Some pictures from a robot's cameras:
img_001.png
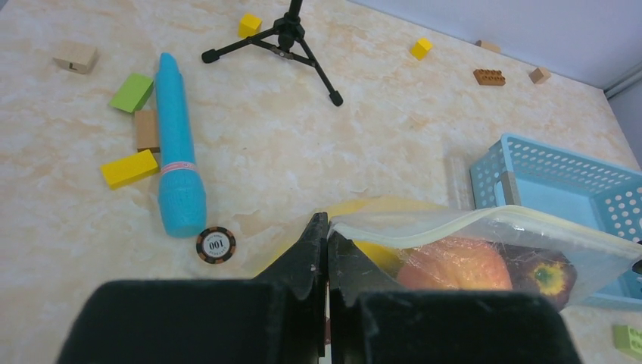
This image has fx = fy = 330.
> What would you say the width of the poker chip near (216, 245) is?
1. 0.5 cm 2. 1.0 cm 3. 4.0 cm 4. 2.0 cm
3
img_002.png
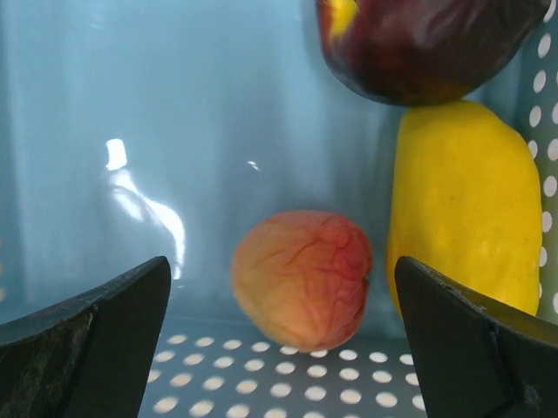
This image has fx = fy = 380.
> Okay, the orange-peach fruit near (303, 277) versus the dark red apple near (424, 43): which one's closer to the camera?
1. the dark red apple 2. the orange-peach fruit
1
